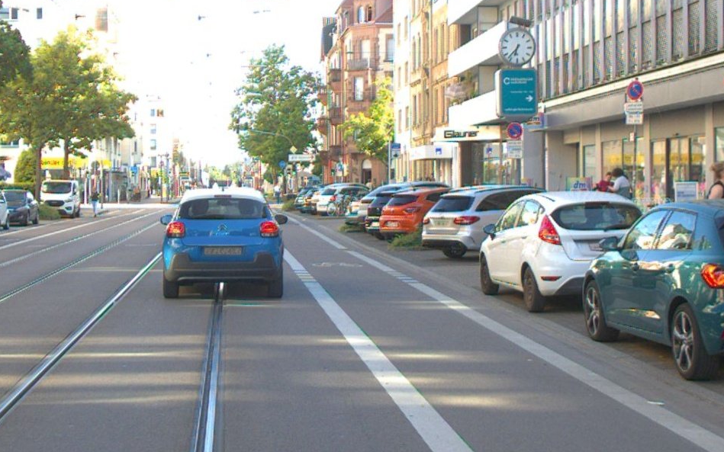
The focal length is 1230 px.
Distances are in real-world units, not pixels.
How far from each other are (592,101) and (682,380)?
31.7 meters

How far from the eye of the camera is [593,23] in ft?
142

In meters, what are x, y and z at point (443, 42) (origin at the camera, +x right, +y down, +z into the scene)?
(4.84, -10.45, 73.67)

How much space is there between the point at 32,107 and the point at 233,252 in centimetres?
4438

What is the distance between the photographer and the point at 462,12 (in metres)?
63.4

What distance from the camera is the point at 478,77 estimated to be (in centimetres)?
6055

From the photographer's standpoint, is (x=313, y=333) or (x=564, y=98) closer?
(x=313, y=333)

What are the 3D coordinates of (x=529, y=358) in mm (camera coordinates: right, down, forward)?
(1504, 1142, 11380)

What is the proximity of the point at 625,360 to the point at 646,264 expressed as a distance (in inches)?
34.6

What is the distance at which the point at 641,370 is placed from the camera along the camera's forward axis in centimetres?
1079

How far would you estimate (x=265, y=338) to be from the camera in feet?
40.2

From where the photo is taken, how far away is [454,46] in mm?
69540

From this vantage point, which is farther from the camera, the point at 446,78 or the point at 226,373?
the point at 446,78

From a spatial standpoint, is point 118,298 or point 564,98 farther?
point 564,98

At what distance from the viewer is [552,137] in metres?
49.6

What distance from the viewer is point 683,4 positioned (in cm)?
3444

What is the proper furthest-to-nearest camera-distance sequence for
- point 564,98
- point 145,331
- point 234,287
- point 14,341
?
1. point 564,98
2. point 234,287
3. point 145,331
4. point 14,341

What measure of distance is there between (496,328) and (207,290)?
5.58 m

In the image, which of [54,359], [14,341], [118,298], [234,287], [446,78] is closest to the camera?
[54,359]

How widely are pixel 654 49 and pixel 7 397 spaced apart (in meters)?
30.9

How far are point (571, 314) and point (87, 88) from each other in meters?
50.1

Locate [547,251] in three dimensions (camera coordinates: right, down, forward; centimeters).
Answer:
(228, 30, 1547)

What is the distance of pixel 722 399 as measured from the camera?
9412 mm
